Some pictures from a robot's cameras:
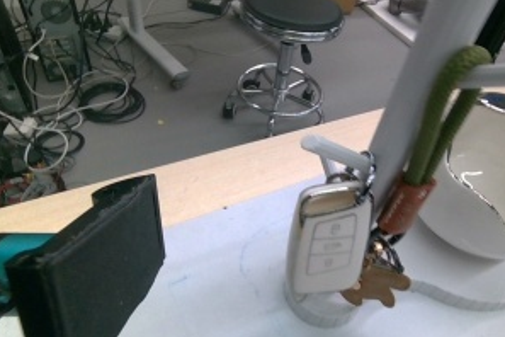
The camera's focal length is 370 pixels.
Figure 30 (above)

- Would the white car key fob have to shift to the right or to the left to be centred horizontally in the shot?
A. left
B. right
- A.
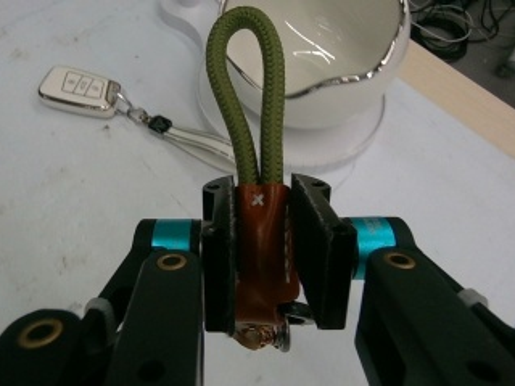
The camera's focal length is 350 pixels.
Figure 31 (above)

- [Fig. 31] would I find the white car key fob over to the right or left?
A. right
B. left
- B.
